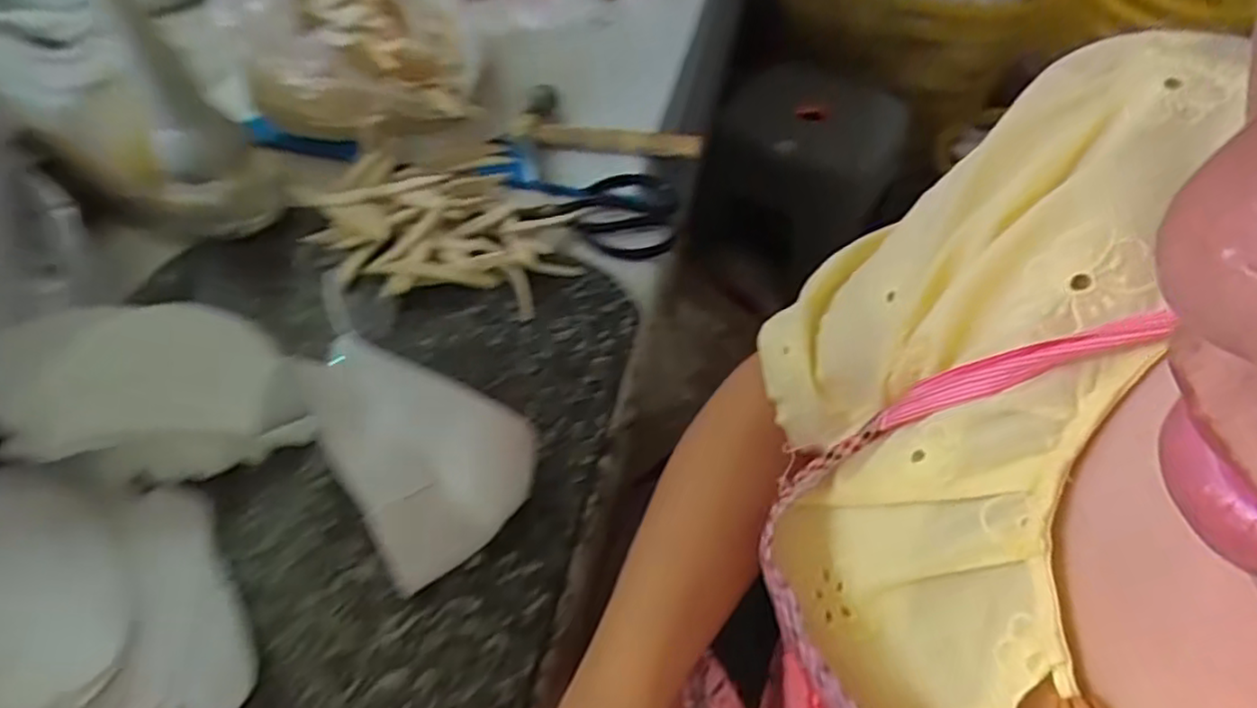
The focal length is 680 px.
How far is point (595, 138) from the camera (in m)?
0.686
